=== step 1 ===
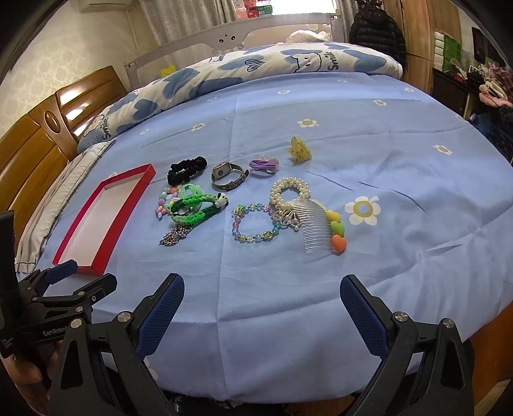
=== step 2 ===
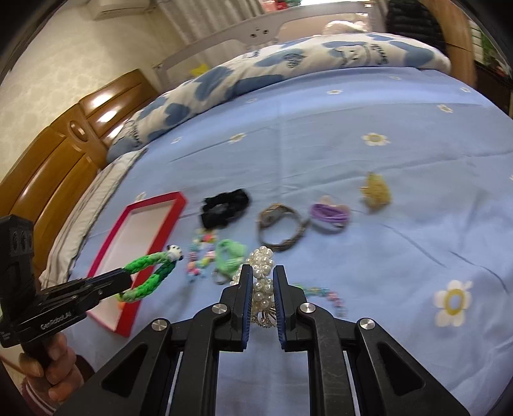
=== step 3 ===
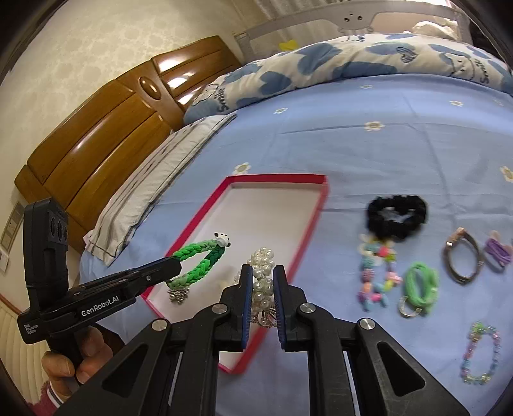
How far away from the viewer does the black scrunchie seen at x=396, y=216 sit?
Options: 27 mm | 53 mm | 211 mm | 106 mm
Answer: 211 mm
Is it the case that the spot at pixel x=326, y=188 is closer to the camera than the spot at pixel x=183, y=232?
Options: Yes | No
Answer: Yes
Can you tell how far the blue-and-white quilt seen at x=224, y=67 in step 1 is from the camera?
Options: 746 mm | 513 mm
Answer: 746 mm
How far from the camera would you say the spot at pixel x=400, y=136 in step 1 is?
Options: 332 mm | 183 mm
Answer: 332 mm
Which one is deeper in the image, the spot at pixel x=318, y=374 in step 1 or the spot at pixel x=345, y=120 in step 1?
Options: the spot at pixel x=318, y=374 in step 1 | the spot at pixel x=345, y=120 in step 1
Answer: the spot at pixel x=345, y=120 in step 1
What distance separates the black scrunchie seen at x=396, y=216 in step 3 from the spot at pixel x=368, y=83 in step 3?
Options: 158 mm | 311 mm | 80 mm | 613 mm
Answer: 613 mm
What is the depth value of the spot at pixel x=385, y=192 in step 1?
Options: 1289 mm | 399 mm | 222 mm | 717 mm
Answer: 222 mm
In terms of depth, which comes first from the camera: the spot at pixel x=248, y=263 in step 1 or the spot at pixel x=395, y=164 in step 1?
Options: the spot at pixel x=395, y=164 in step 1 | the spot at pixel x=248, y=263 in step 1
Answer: the spot at pixel x=248, y=263 in step 1
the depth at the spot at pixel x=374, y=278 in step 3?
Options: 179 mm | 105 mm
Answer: 179 mm
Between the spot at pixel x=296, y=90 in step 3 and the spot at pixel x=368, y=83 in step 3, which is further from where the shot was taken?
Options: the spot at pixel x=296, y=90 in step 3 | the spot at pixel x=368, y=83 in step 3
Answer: the spot at pixel x=296, y=90 in step 3
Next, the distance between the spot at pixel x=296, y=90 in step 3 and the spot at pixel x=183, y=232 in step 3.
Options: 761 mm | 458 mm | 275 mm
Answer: 761 mm
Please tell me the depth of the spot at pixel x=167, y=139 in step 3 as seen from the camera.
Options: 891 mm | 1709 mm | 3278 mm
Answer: 891 mm
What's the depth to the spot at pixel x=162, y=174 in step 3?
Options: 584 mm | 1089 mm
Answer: 584 mm
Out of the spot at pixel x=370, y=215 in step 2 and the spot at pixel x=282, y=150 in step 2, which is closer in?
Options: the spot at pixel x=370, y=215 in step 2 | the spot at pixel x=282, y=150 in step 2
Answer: the spot at pixel x=370, y=215 in step 2
